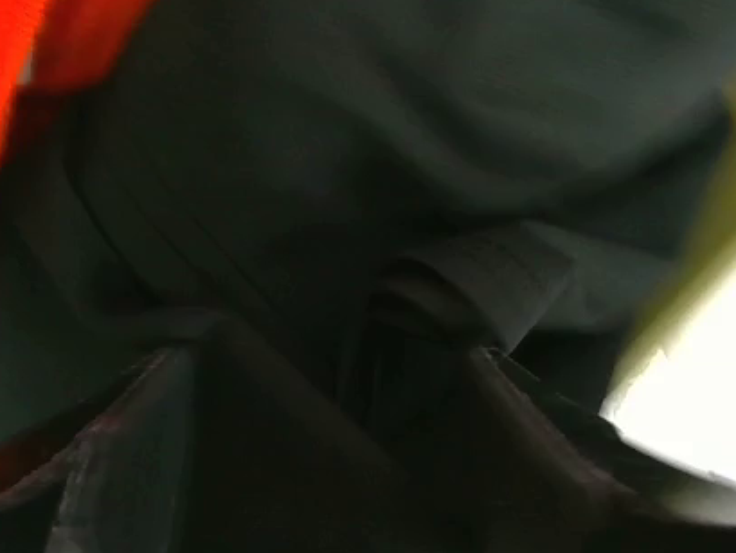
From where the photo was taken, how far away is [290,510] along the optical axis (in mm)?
133

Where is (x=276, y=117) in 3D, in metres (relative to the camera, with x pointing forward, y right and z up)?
(0.125, -0.016, 0.028)

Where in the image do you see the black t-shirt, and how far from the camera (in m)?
[427,71], 0.133 m

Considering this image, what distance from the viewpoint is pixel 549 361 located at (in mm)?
157

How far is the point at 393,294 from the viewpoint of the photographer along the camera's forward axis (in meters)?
0.137

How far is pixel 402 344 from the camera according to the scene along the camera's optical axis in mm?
138

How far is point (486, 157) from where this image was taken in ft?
0.461

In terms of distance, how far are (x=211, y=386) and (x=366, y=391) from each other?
0.100 ft

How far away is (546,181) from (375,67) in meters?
0.045

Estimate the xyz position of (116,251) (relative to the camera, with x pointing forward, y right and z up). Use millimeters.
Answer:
(130, -47, 5)

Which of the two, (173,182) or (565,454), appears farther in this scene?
(173,182)

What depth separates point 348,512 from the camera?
0.131 metres

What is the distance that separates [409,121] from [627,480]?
76 mm

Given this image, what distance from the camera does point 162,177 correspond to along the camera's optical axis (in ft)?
0.417

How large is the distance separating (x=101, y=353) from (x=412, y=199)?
0.068m

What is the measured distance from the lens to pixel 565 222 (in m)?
0.159

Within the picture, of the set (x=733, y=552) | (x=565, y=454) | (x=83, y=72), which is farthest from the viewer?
(x=83, y=72)

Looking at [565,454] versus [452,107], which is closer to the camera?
[565,454]
